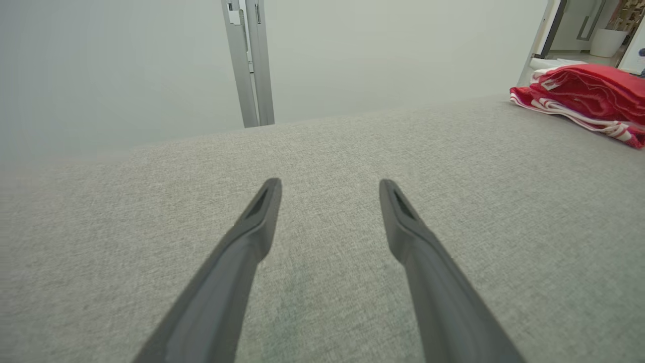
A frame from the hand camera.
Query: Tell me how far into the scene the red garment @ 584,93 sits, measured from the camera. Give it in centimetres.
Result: 31.7
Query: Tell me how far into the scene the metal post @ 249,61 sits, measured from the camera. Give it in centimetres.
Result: 54.5
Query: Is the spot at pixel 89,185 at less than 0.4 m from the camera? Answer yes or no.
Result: yes
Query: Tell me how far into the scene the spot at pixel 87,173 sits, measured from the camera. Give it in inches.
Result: 8.4
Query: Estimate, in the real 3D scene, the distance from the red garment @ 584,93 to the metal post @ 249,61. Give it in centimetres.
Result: 58.6
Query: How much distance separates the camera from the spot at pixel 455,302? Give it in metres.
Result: 0.060
